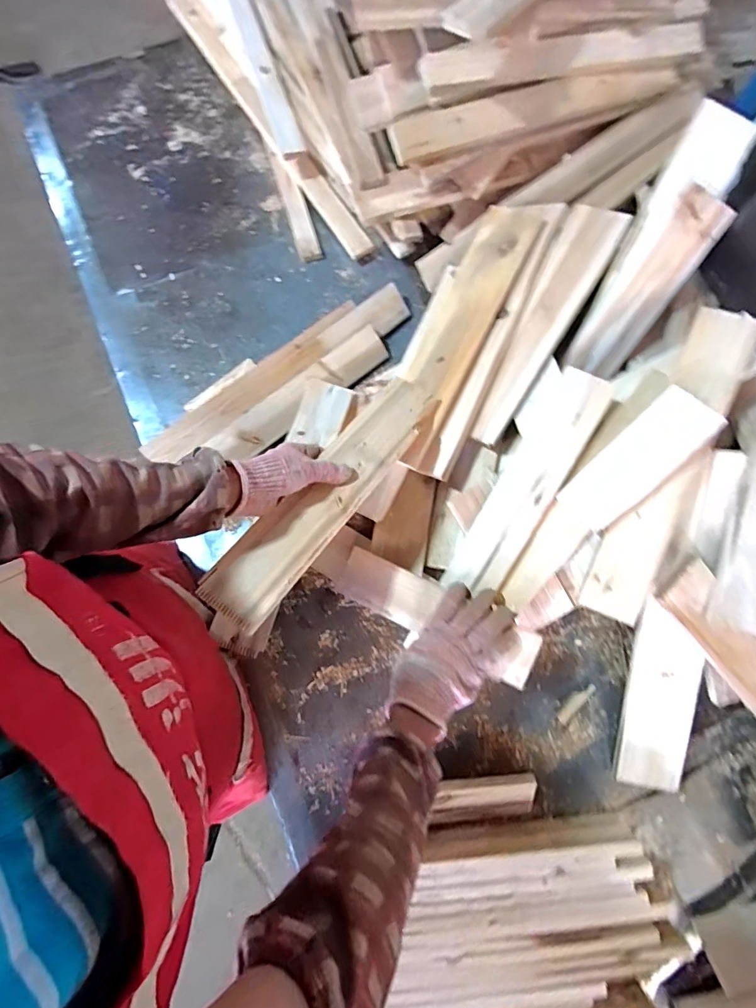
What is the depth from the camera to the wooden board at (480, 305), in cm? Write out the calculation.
Edges: (561, 205), (431, 434)
Actual size across the line of sight ≈ 37.9 cm
Size in the image = √((561 - 431)² + (434 - 205)²) = 263 px
Focal length ≈ 450 px
Depth = focal length · actual size / size in the image = 450 · 37.9 / 263 = 64.8 cm
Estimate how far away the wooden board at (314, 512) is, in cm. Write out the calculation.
Edges: (424, 388), (217, 614)
Actual size across the line of sight ≈ 36.8 cm
Size in the image = √((424 - 217)² + (614 - 388)²) = 306 px
Depth = focal length · actual size / size in the image = 450 · 36.8 / 306 = 54.1 cm
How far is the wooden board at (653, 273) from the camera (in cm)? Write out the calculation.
Edges: (714, 196), (580, 370)
Actual size across the line of sight ≈ 29.9 cm
Size in the image = √((714 - 580)² + (370 - 196)²) = 220 px
Depth = focal length · actual size / size in the image = 450 · 29.9 / 220 = 61.2 cm
